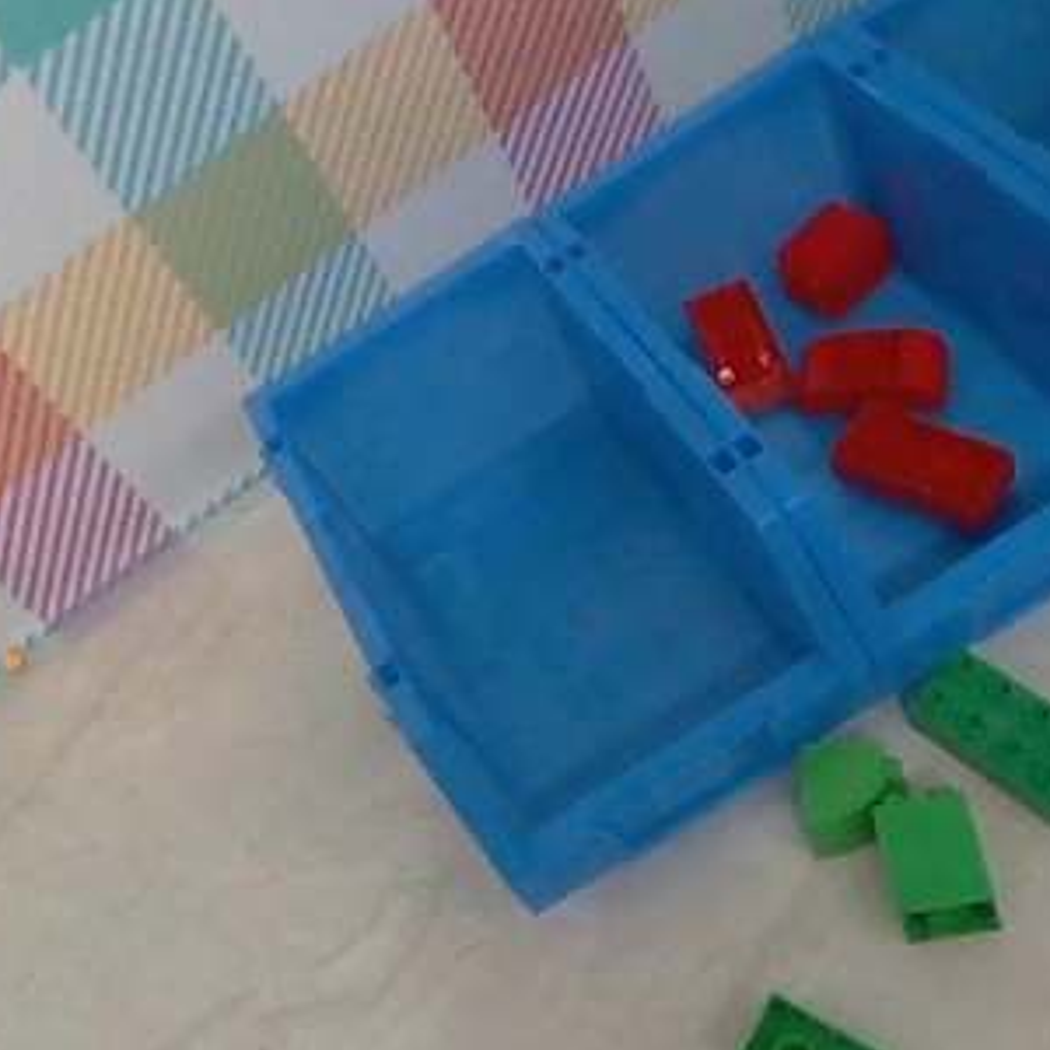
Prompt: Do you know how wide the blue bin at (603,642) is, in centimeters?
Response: about 16 centimeters

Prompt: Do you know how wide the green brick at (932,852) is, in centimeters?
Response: about 3 centimeters

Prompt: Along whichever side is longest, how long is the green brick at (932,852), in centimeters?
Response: about 5 centimeters

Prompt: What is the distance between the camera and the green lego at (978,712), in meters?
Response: about 0.49 meters

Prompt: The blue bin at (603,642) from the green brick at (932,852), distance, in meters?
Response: about 0.17 meters

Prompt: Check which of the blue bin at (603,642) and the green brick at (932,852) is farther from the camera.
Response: the blue bin

